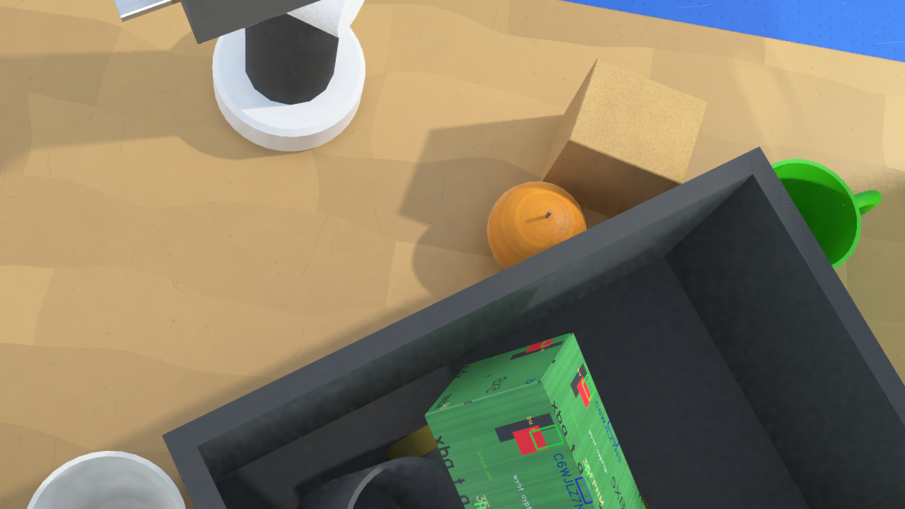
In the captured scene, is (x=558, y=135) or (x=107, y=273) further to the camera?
(x=558, y=135)

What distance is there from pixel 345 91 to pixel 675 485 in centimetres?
35.0

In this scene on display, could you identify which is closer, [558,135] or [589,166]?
[589,166]

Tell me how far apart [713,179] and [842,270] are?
0.234m

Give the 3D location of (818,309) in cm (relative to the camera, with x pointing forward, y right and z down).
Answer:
(73.2, 21.5, 3.3)

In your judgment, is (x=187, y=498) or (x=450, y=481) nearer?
(x=450, y=481)

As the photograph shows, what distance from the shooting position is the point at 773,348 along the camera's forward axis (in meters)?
0.803

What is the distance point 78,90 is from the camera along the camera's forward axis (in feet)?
2.833

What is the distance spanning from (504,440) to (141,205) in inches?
13.13

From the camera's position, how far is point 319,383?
0.658m

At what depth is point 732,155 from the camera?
92.7 centimetres

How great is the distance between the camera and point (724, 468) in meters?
0.853

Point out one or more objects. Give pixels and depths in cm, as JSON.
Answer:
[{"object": "box", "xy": [623, 140], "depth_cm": 81.1}]

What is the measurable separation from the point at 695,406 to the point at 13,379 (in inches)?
17.89

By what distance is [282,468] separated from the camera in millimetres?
807

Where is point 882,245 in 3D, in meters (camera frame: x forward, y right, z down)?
(0.924, 0.318, -0.007)

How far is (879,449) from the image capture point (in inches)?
29.06

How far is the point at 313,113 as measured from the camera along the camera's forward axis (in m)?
0.847
